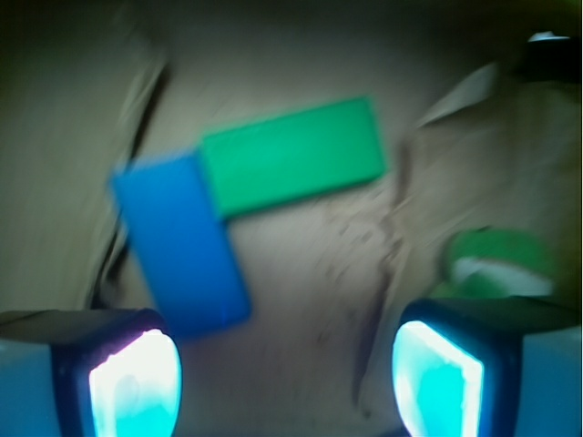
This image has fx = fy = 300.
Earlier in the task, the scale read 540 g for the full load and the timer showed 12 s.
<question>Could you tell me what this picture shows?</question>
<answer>A blurry view past two glowing gripper fingers shows two coloured blocks touching on a brown surface, with a rounded green and white object off to the right.</answer>
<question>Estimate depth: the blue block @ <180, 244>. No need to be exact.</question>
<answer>9 cm</answer>
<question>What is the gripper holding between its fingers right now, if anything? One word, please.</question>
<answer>Nothing</answer>
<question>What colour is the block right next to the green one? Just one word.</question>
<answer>Blue</answer>
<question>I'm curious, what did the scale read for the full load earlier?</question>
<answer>540 g</answer>
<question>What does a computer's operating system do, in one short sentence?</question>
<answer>It manages the hardware and lets other programs run.</answer>
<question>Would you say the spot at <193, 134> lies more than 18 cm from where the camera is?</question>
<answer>no</answer>
